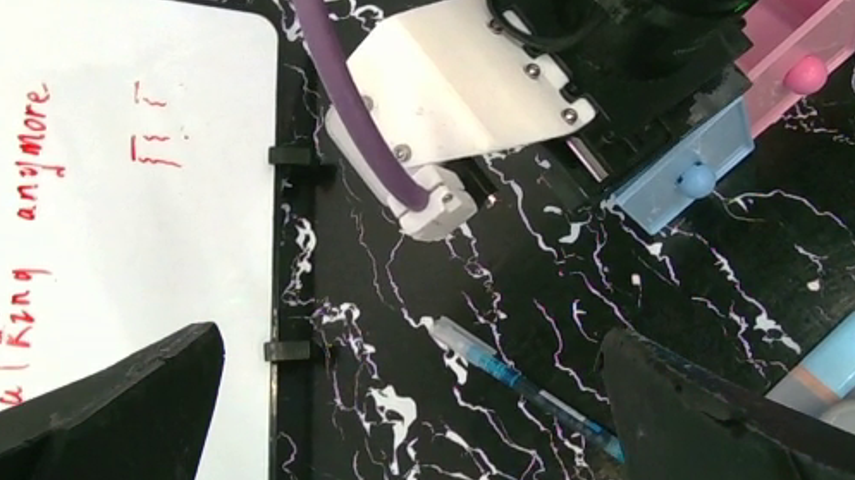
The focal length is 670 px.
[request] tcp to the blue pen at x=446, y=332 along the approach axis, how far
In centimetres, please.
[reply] 15.8 cm.
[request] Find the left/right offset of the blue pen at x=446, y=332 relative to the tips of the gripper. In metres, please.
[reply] 0.017 m right.
